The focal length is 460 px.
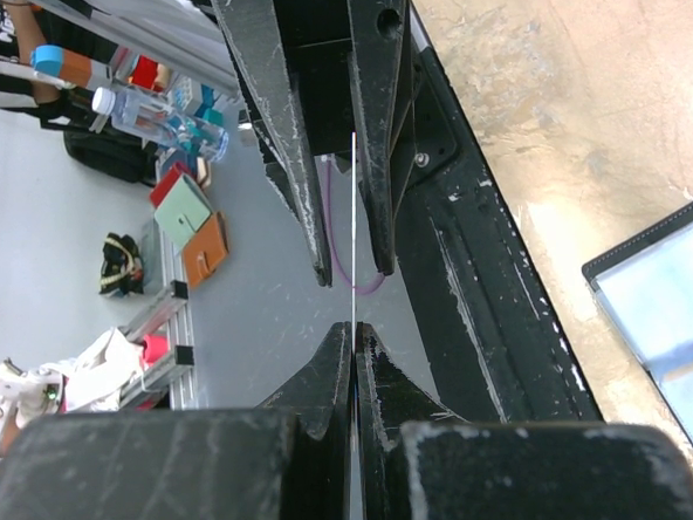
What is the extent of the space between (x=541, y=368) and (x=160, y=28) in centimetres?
62.5

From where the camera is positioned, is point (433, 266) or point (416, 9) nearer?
point (433, 266)

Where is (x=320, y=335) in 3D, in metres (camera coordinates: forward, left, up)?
(0.487, 0.028, -0.080)

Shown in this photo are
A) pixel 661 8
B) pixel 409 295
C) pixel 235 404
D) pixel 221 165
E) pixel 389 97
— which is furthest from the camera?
pixel 221 165

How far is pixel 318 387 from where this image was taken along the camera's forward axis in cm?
8.9

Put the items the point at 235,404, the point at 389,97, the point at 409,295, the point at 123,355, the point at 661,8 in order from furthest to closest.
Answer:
the point at 123,355 > the point at 235,404 > the point at 409,295 > the point at 661,8 > the point at 389,97

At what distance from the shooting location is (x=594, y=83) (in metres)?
0.330

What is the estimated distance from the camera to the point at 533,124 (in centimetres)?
35.9

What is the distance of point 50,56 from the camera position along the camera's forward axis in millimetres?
671

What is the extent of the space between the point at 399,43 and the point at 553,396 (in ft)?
0.852

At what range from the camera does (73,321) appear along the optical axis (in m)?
2.255

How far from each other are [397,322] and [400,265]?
0.173 feet

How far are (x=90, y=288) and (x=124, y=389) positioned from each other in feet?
6.058

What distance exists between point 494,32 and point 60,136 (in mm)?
2900

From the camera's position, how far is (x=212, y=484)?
0.099 ft

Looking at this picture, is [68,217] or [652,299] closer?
[652,299]

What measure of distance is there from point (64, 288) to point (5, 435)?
1776mm

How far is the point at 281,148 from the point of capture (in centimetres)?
15.2

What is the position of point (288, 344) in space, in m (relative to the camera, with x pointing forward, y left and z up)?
(0.521, 0.065, -0.096)

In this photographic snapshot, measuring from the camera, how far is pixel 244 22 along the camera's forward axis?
0.149 metres

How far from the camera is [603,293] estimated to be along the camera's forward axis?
289 mm

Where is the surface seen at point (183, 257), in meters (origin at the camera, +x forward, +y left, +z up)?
(0.727, 0.255, 0.004)

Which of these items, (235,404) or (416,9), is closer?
(416,9)
